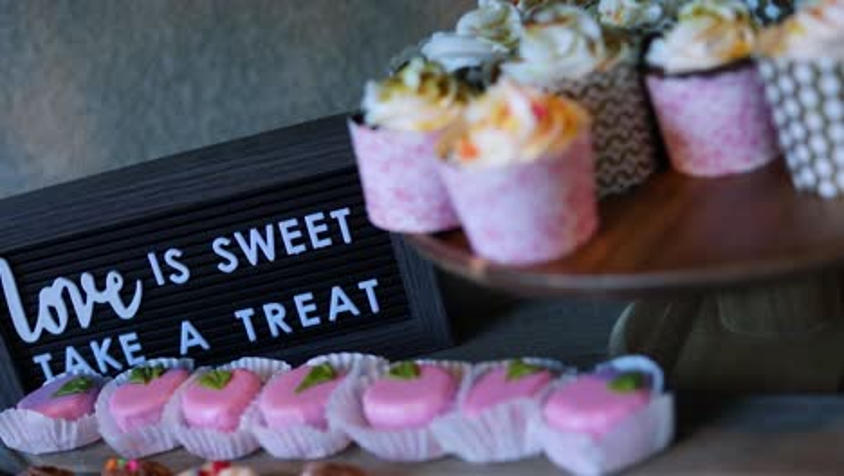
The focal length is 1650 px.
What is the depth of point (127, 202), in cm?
90.8
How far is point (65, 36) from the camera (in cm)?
94.6
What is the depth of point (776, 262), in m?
0.59
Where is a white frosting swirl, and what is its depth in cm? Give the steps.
Pixel: (514, 127)
Endpoints: (444, 141), (585, 112)
Size in pixels = sqrt((585 - 444)^2 + (141 - 112)^2) = 144 px
Physical size ≈ 5.6 cm
Depth = focal length * physical size / size in pixels = 1650 * 5.6 / 144 = 64.2 cm
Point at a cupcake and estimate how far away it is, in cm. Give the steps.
Pixel: (594, 85)
Endpoints: (540, 11), (648, 175)
Size in pixels = sqrt((648 - 540)^2 + (175 - 11)^2) = 196 px
Physical size ≈ 8.1 cm
Depth = focal length * physical size / size in pixels = 1650 * 8.1 / 196 = 68.2 cm
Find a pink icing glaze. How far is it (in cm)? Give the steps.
Pixel: (592, 406)
Endpoints: (543, 411), (650, 399)
Size in pixels = sqrt((650 - 543)^2 + (411 - 399)^2) = 108 px
Physical size ≈ 4.5 cm
Depth = focal length * physical size / size in pixels = 1650 * 4.5 / 108 = 68.8 cm
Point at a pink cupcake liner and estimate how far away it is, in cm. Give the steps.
Pixel: (527, 206)
Endpoints: (460, 217), (594, 193)
Size in pixels = sqrt((594 - 460)^2 + (217 - 193)^2) = 136 px
Physical size ≈ 5.2 cm
Depth = focal length * physical size / size in pixels = 1650 * 5.2 / 136 = 63.1 cm
